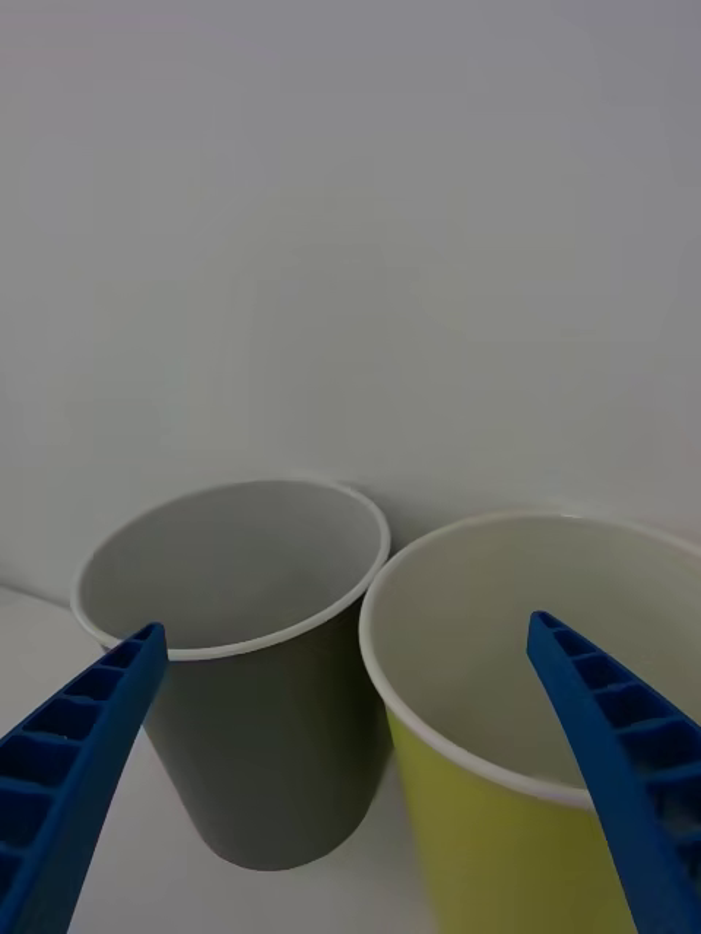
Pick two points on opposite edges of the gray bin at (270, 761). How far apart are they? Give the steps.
Physical span ≈ 27.9 cm
Opposite edges: (189, 495), (367, 808)
Apparent span = √((367 − 189)² + (808 − 495)²) = 360 px
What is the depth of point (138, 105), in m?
0.41
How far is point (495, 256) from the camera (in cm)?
33.8
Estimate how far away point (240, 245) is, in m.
0.41
